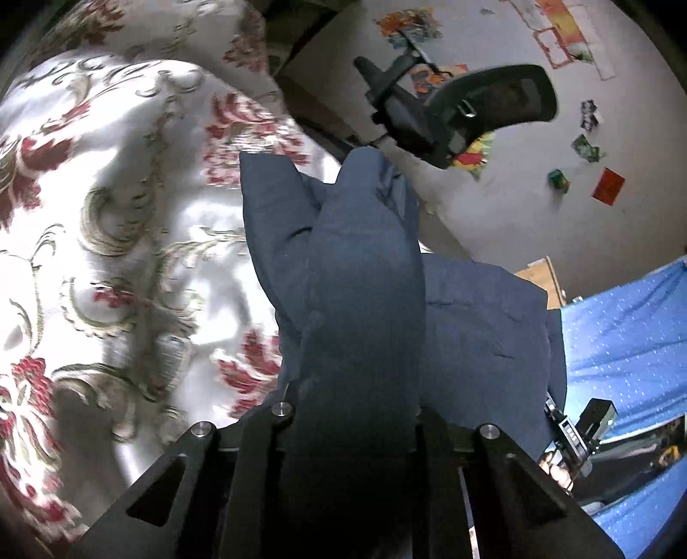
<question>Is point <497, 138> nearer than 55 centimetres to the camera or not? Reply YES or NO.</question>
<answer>NO.</answer>
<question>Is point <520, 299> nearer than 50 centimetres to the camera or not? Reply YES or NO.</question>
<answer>YES.</answer>
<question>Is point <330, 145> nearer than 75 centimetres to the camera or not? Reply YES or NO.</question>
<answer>NO.</answer>
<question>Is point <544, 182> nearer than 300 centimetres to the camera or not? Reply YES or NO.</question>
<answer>YES.</answer>
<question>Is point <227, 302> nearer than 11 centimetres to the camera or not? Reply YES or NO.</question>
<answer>NO.</answer>
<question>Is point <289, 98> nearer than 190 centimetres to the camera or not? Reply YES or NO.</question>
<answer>YES.</answer>
